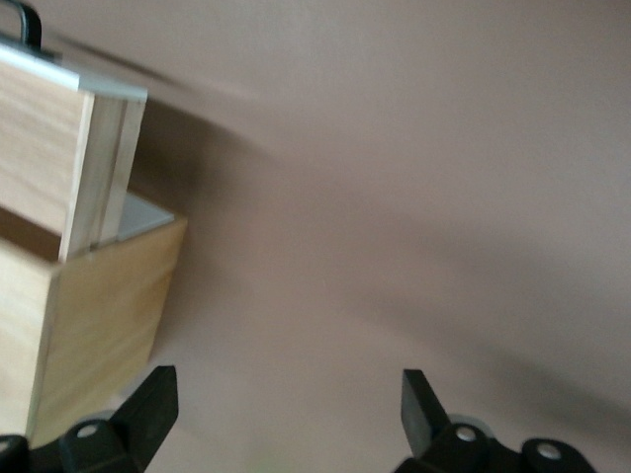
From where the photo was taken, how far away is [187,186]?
1.520 feet

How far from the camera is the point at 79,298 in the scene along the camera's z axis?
1.134 feet

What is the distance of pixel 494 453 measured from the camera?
101 mm

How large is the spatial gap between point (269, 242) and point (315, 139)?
0.13 metres

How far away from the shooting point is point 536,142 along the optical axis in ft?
1.19

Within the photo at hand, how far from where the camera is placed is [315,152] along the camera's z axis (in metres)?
0.41

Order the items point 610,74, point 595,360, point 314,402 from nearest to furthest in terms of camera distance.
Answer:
point 610,74, point 595,360, point 314,402

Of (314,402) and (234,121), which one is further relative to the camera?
(314,402)

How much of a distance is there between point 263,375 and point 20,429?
10.26 inches

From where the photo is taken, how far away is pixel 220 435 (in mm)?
567

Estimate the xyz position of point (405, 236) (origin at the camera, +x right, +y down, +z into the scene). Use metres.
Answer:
(0.098, 0.000, 0.416)

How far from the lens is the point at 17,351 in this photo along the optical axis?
1.095 ft

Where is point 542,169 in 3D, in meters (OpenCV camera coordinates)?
(0.220, -0.065, 0.366)

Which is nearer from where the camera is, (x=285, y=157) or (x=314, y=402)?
(x=285, y=157)

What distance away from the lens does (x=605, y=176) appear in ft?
1.16

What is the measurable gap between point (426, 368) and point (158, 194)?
390 mm

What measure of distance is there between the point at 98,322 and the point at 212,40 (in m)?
0.32

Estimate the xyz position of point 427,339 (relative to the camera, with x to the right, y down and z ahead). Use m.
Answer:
(0.131, 0.120, 0.443)

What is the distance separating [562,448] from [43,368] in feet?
1.32

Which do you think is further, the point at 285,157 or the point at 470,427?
the point at 285,157

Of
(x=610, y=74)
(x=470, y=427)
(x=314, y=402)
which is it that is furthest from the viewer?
(x=314, y=402)

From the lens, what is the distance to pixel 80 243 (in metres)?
0.33

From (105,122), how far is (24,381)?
245 mm
